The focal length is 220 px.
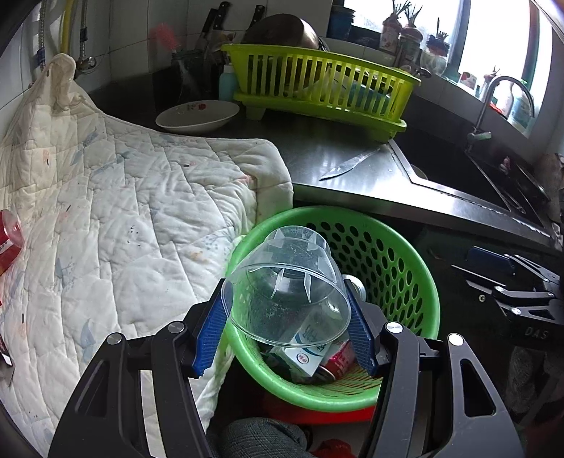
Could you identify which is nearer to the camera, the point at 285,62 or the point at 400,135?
the point at 285,62

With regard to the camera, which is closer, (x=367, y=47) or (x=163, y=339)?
(x=163, y=339)

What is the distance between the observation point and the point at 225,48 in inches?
12.92

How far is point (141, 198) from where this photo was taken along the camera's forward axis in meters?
0.244

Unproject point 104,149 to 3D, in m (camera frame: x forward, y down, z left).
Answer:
(0.301, -0.147, 0.334)

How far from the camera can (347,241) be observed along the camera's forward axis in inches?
13.78

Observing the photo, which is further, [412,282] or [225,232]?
[412,282]

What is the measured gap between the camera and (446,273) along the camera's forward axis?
1.333ft

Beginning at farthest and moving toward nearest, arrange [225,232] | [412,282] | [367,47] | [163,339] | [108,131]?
[367,47], [108,131], [412,282], [225,232], [163,339]

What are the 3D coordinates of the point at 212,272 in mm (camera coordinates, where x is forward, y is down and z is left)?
(200, 40, 65)

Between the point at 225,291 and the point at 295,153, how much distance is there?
12.24 inches

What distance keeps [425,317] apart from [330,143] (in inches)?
13.73

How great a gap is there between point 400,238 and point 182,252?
11.27 inches

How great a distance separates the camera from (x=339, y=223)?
0.332 meters

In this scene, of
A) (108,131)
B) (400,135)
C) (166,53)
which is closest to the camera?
(108,131)

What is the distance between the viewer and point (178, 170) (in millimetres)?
289

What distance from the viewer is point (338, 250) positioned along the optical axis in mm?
367

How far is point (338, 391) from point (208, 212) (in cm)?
25.8

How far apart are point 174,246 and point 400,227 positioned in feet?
1.149

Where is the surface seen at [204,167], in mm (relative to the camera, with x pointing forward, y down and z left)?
(290, -85, 108)

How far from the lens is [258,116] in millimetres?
451

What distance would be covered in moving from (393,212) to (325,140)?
0.200m

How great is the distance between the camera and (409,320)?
259 millimetres
